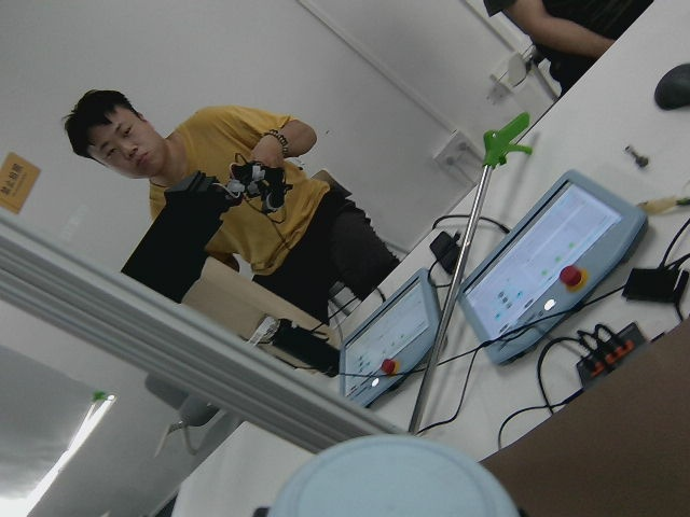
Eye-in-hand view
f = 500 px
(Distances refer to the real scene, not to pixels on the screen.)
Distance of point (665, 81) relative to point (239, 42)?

175.3 cm.

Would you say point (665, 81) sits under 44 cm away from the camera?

No.

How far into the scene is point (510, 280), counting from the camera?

83.2 cm.

